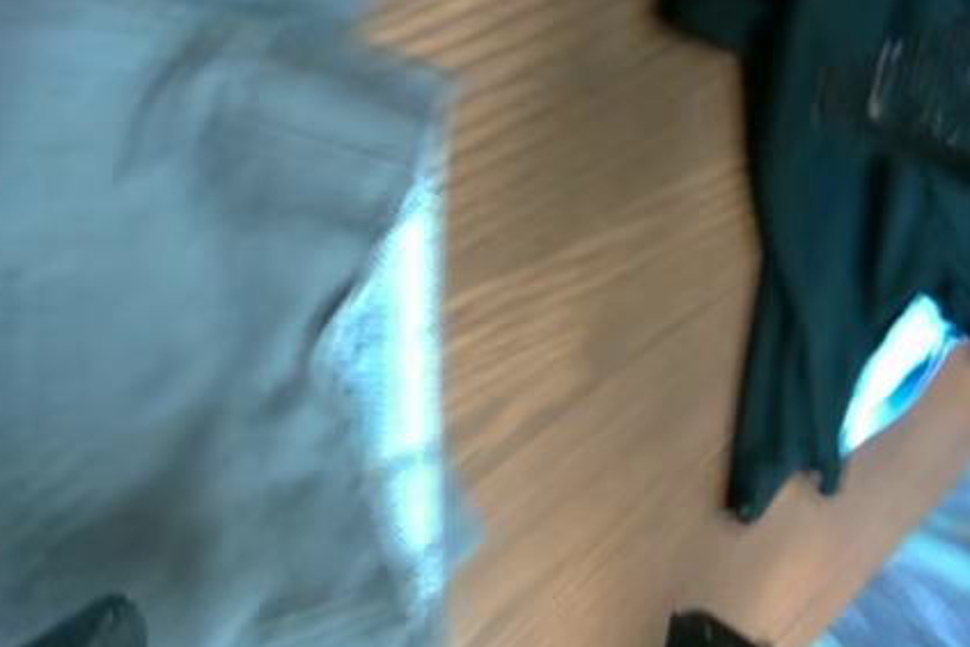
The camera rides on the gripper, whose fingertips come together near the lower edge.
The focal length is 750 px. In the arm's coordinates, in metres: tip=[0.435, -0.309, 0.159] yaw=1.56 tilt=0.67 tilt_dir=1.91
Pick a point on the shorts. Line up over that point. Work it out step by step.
Shorts: pixel (19, 301)
Going straight down, the gripper lands at: (80, 375)
Gap right in the picture ≈ -0.014 m
Gap up in the picture ≈ 0.023 m
Picture right, in the arm's axes = (cos(yaw), sin(yaw)) = (cos(1.56), sin(1.56)) = (0.011, 1.000)
Picture up, in the arm's axes = (-sin(yaw), cos(yaw)) = (-1.000, 0.011)
Move = gap right × picture right + gap up × picture up = -0.014 × (0.011, 1.000) + 0.023 × (-1.000, 0.011) = (-0.023, -0.014) m
New position = tip + move = (0.435, -0.309) + (-0.023, -0.014) = (0.412, -0.323) m
Length of the move = √((-0.023)² + (-0.014)²) = 0.027 m
Lined up before the move (within 0.02 m)? 0.027 ≥ 0.02, so no
